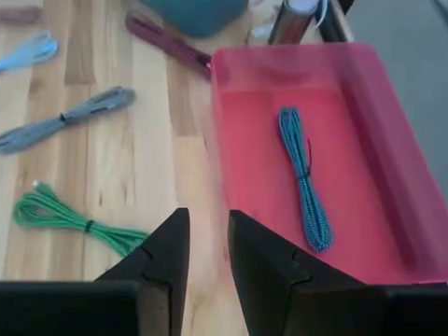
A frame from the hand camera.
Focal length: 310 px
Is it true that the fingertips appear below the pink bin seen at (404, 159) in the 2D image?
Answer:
Yes
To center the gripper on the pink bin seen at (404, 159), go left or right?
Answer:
Right
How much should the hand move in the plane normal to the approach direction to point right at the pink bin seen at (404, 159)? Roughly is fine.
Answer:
210 mm right, 40 mm down
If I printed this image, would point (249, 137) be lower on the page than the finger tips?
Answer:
No
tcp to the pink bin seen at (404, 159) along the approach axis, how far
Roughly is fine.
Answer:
187 mm
